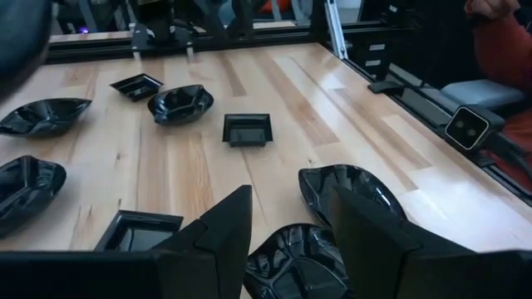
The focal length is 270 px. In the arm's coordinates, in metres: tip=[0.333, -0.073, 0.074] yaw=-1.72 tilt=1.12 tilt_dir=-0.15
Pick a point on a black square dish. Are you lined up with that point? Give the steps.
Black square dish: pixel (139, 86)
Spot straight below the gripper: (280, 292)
Gap right in the image ~ -0.219 m
Gap up in the image ~ 0.315 m
Image right, in the arm's axes = (cos(yaw), sin(yaw)) = (cos(-1.72), sin(-1.72)) = (-0.149, -0.989)
Image up, in the arm's axes = (-sin(yaw), cos(yaw)) = (0.989, -0.149)
Move = gap right * image right + gap up * image up = -0.219 * (-0.149, -0.989) + 0.315 * (0.989, -0.149) = (0.344, 0.170) m
Target = tip + move = (0.333, -0.073) + (0.344, 0.170) = (0.677, 0.097) m
Distance to move = sqrt(0.344**2 + 0.170**2) = 0.384 m
Lined up (within 0.02 m)? 0.384 >= 0.02, so no
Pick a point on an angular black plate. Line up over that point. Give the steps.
Angular black plate: pixel (45, 119)
Spot straight below the gripper: (280, 292)
Gap right in the image ~ -0.306 m
Gap up in the image ~ 0.214 m
Image right, in the arm's axes = (cos(yaw), sin(yaw)) = (cos(-1.72), sin(-1.72)) = (-0.149, -0.989)
Image up, in the arm's axes = (-sin(yaw), cos(yaw)) = (0.989, -0.149)
Move = gap right * image right + gap up * image up = -0.306 * (-0.149, -0.989) + 0.214 * (0.989, -0.149) = (0.257, 0.271) m
Target = tip + move = (0.333, -0.073) + (0.257, 0.271) = (0.590, 0.198) m
Distance to move = sqrt(0.257**2 + 0.271**2) = 0.373 m
Lined up to begin with (within 0.02 m)? 0.373 >= 0.02, so no
